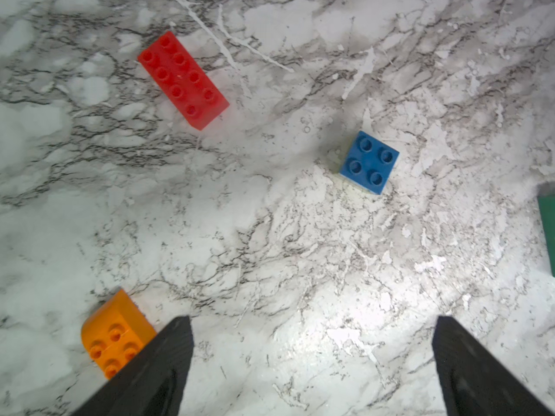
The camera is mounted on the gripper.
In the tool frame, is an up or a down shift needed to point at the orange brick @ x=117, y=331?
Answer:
down
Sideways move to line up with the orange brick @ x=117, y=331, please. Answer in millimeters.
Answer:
left 130 mm
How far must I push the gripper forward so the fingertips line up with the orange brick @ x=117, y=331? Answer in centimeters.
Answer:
~6.8 cm
